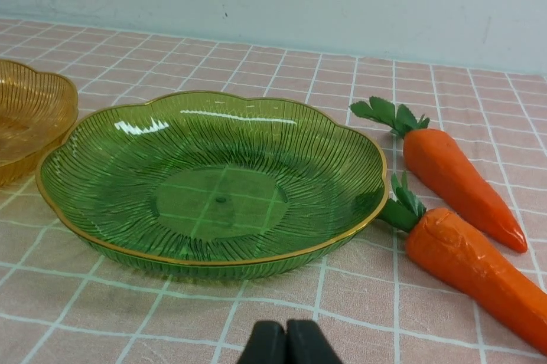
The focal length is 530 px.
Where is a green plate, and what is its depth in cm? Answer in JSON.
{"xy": [210, 184], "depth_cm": 43.6}
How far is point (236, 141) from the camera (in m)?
0.48
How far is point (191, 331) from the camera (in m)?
0.30
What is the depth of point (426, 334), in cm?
31.6
